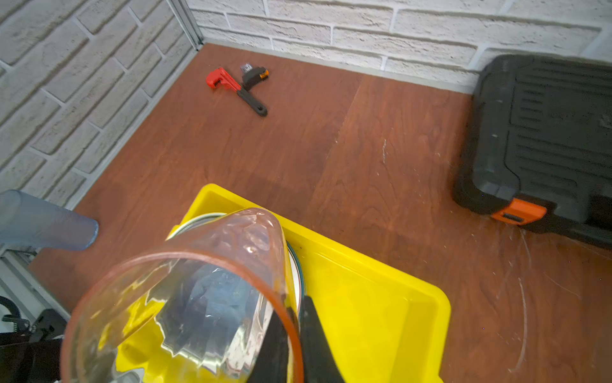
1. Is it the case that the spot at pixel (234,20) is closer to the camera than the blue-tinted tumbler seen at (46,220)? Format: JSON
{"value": false}
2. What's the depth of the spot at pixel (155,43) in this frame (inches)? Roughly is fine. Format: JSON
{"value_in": 25}
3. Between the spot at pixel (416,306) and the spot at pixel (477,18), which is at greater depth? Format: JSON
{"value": "spot at pixel (477,18)"}
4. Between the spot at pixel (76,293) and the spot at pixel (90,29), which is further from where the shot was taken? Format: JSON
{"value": "spot at pixel (90,29)"}
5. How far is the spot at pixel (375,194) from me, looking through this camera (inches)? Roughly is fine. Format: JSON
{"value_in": 16}
